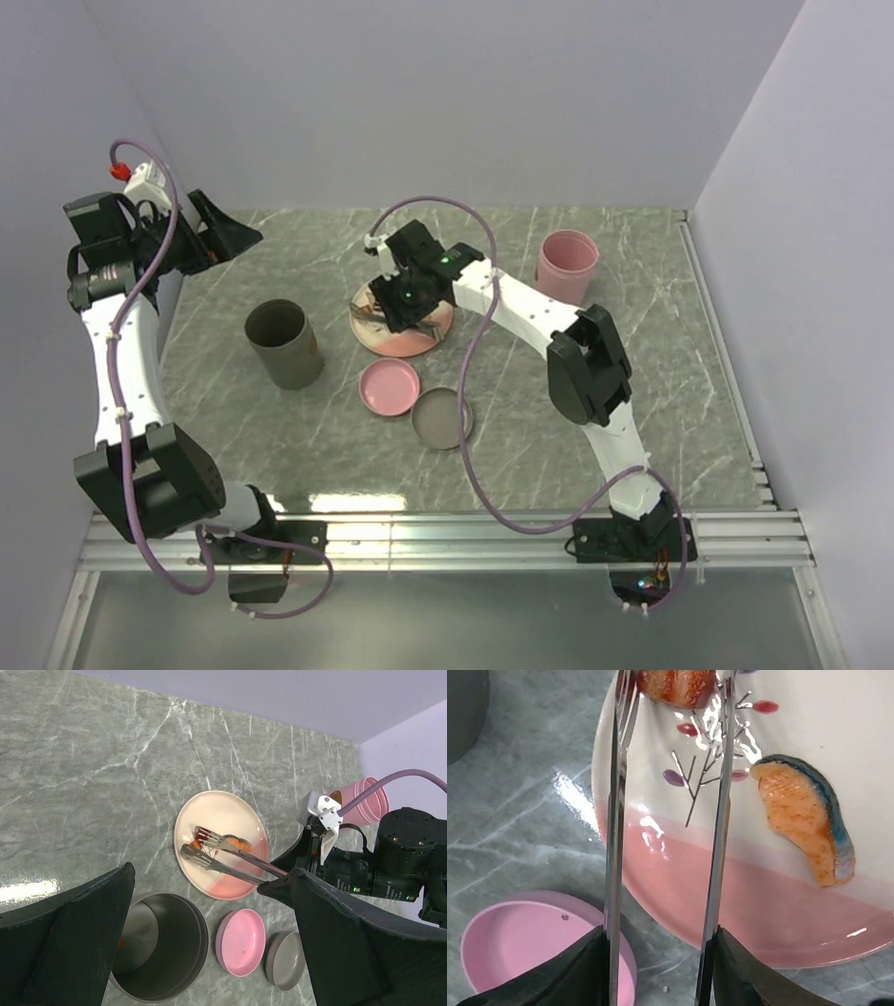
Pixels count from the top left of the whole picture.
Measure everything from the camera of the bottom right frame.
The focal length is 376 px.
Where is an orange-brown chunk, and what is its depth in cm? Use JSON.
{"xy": [677, 681], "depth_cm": 17.8}
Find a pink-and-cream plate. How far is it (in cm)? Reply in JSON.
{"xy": [789, 919], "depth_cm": 21.7}
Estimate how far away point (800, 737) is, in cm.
19.1
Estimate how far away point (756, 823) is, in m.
0.206
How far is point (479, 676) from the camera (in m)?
0.210
